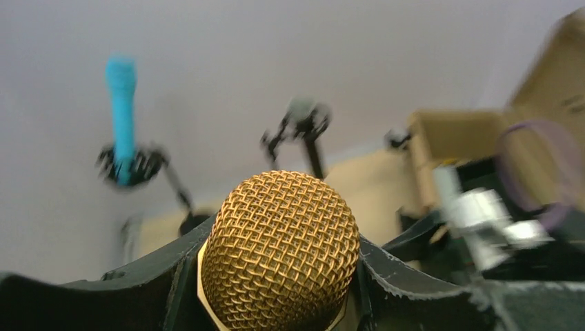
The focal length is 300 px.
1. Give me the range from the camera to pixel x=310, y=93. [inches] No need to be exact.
30 in.
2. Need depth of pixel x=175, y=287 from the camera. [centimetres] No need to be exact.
7 cm.
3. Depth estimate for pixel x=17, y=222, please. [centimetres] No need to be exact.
48 cm.
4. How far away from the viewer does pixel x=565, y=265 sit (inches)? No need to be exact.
11 in.
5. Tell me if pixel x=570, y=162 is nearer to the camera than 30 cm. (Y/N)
N.
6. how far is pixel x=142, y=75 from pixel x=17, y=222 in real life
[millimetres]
340 mm.
